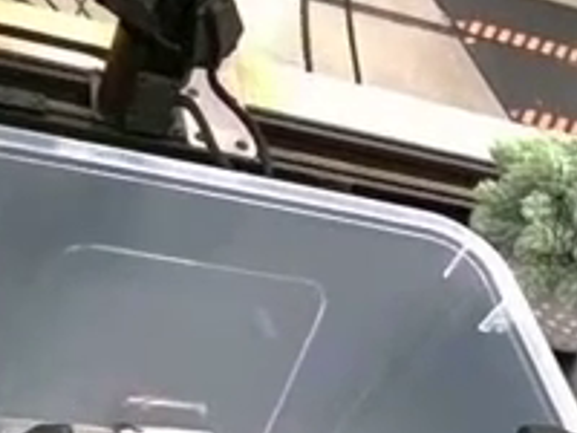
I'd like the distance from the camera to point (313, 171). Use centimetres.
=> The camera is 69.5 centimetres from point (313, 171).
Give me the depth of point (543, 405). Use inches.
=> That's 14.5 inches.
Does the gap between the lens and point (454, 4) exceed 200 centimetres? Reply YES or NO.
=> YES
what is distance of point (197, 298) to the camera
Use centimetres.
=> Somewhere near 40.4 centimetres.
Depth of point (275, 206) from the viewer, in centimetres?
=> Around 38.8 centimetres.
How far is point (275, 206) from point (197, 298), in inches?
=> About 2.1 inches.
